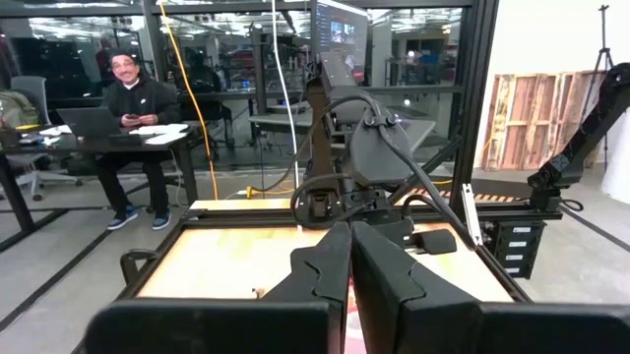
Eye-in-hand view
distance from camera to the surface at (148, 96) (m)? A rough figure will do. Format: JSON -> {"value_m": 2.3}
Can you tell how far the surface at (597, 17) is from the camera (m)? A rough figure will do. Format: JSON -> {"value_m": 3.1}
Can you tell how far the surface at (438, 74) is from the camera (m)? A rough figure will do. Format: JSON -> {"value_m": 3.5}
Give me the range from the camera to the surface at (184, 26). [m] A rough figure will do. Format: JSON -> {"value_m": 3.4}
Quick one: depth of the surface at (324, 19) (m)? A rough figure will do. Format: JSON -> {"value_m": 1.3}
The surface at (324, 273) nearer to the lens than the surface at (152, 108)? Format: JSON -> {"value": true}
